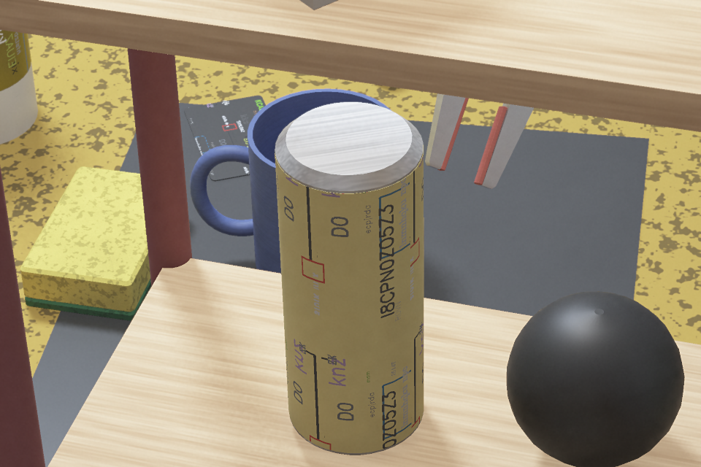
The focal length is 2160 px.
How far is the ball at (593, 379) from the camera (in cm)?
80.1
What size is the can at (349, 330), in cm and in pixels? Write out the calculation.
True span ≈ 13.9 cm
Edges: (348, 102), (350, 454)
Apparent span = √((350 - 348)² + (454 - 102)²) = 352 px
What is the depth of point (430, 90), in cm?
64.5
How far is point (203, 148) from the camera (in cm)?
140.8
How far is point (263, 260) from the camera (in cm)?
128.8
